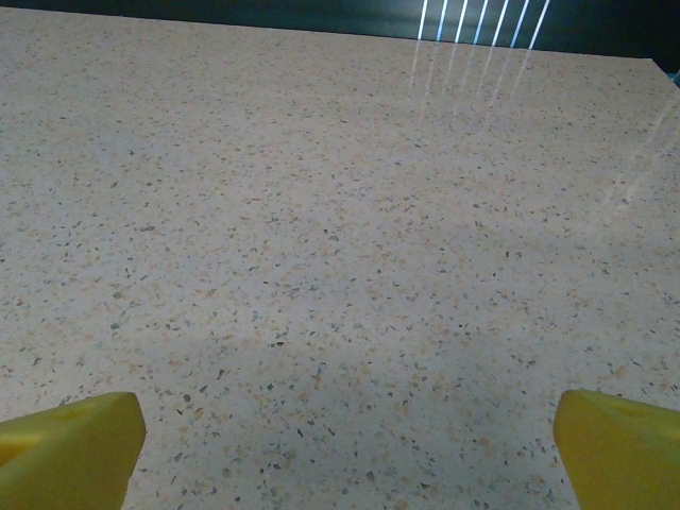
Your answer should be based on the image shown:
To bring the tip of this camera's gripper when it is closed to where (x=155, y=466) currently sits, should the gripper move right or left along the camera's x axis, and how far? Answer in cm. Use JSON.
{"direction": "left", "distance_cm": 6.8}

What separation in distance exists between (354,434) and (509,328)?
0.291ft

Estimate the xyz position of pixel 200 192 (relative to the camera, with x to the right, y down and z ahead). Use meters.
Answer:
(-0.084, -0.039, 0.246)

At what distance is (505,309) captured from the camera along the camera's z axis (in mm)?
201

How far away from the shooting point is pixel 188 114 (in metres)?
0.301

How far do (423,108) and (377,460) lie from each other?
0.260 m

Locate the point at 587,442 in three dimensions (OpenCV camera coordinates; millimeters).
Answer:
(49, 37, 83)

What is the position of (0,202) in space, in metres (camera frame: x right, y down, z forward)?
(-0.193, -0.032, 0.233)

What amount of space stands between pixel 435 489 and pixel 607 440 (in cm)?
8.8

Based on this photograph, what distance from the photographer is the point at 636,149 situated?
0.989 ft

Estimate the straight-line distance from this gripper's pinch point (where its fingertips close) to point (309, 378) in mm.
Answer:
83

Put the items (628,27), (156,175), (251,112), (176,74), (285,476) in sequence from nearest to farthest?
(285,476) < (156,175) < (251,112) < (176,74) < (628,27)

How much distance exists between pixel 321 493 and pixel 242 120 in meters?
0.247

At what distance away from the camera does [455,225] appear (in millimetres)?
239

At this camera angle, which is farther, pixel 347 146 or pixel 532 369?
pixel 347 146

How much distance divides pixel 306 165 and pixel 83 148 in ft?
0.481

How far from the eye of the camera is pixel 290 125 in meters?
0.298

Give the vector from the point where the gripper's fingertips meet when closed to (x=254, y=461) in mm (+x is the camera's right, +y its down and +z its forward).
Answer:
(-33, 40, 58)

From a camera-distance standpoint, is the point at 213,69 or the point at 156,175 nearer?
the point at 156,175

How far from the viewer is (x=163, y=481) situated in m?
0.146

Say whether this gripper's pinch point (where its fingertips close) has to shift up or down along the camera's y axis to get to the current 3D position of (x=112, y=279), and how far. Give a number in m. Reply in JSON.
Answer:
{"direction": "up", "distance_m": 0.024}

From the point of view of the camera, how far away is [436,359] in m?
0.182

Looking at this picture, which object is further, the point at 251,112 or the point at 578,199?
the point at 251,112

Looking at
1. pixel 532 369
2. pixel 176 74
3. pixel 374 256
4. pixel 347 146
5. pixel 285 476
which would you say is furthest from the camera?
pixel 176 74

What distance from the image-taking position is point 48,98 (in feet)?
1.007

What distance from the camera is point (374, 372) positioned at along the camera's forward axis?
17.7 cm

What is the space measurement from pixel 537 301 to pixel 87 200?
0.825ft
